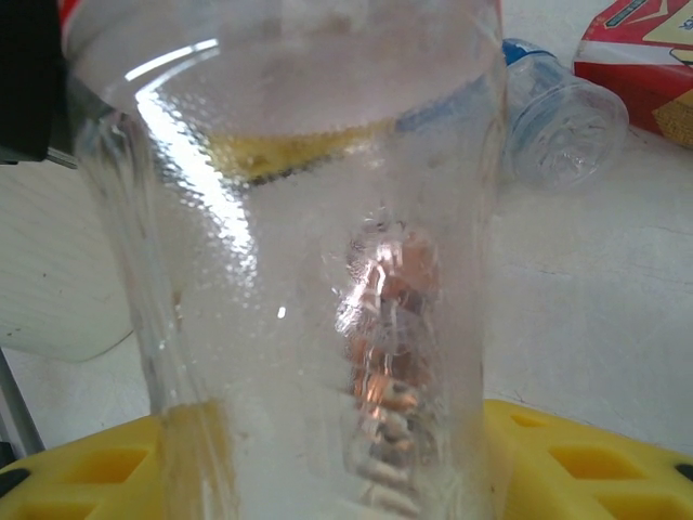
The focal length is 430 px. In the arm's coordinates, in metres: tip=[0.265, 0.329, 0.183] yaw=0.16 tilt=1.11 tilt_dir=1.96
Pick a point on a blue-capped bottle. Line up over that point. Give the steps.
Blue-capped bottle: pixel (558, 103)
Going straight down, the gripper lands at: (483, 494)
Gap right in the picture ≈ 0.087 m
Gap up in the picture ≈ 0.179 m
Picture right, in the arm's axes = (cos(yaw), sin(yaw)) = (cos(0.16), sin(0.16)) = (0.987, 0.159)
Picture up, in the arm's axes = (-sin(yaw), cos(yaw)) = (-0.159, 0.987)
Move = gap right × picture right + gap up × picture up = 0.087 × (0.987, 0.159) + 0.179 × (-0.159, 0.987) = (0.057, 0.191) m
New position = tip + move = (0.265, 0.329) + (0.057, 0.191) = (0.322, 0.520) m
Distance to move = √(0.057² + 0.191²) = 0.199 m
Already lined up (within 0.02 m)? 0.199 ≥ 0.02, so no
